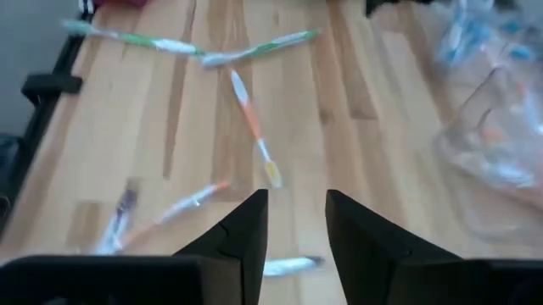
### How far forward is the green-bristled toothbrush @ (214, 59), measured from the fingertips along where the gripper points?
30.6 cm

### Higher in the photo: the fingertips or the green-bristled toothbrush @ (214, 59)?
the green-bristled toothbrush @ (214, 59)

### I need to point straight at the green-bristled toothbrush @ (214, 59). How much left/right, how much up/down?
left 9.1 cm, up 4.4 cm

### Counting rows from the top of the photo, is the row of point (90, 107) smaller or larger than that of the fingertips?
smaller

